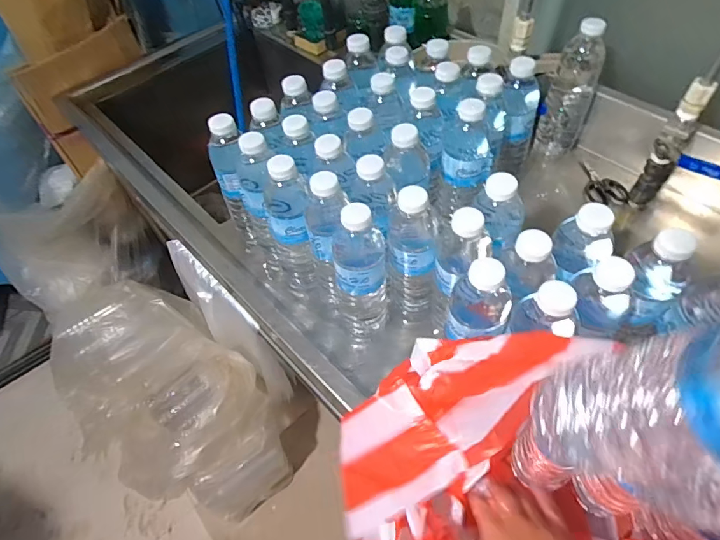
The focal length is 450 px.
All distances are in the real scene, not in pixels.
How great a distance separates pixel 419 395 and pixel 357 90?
509 millimetres

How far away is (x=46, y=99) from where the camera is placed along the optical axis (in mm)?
1026

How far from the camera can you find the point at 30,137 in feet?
3.813

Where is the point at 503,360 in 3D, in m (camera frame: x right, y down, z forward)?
(0.101, 0.064, 0.315)

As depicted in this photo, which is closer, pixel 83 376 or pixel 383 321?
pixel 383 321

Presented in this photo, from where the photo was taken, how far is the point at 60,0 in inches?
38.62

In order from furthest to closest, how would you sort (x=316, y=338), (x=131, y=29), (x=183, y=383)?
(x=183, y=383)
(x=131, y=29)
(x=316, y=338)

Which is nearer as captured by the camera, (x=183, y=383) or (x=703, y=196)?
(x=703, y=196)

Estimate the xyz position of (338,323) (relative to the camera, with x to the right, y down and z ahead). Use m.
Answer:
(-0.029, 0.075, 0.619)

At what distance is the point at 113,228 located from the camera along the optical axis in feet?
4.115

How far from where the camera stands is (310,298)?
0.647 meters

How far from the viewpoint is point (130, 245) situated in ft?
4.241

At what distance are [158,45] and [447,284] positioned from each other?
3.808 feet

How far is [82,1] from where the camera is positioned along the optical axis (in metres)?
0.999

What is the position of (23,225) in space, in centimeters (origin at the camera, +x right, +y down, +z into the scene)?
(-85.0, -11.3, 112.6)

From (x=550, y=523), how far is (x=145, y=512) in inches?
50.93

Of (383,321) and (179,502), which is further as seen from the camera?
(179,502)

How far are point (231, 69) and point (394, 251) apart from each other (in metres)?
0.902

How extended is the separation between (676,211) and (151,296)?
1.179m

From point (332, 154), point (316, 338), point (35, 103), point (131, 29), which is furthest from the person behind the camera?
point (131, 29)

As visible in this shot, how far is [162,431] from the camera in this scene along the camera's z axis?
4.083 ft

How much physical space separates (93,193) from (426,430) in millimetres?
1229

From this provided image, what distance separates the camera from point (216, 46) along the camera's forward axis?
45.72 inches
